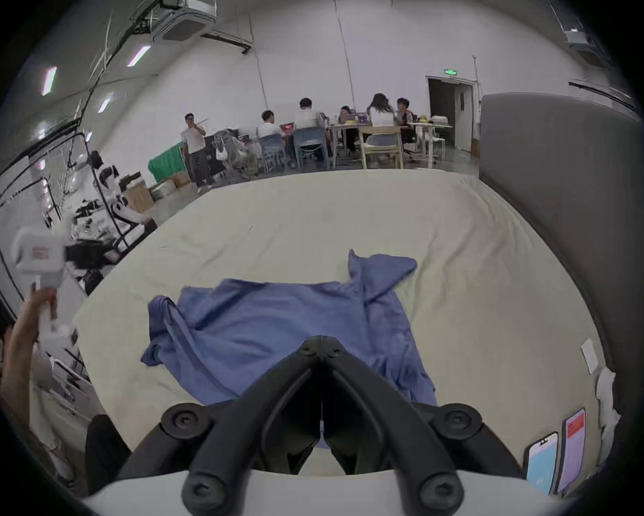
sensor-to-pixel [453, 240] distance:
47.0 cm.
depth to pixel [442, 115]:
419.6 cm.
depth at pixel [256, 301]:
40.7 cm.
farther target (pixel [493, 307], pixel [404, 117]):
Pixel [404, 117].
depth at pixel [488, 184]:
77.2 cm.
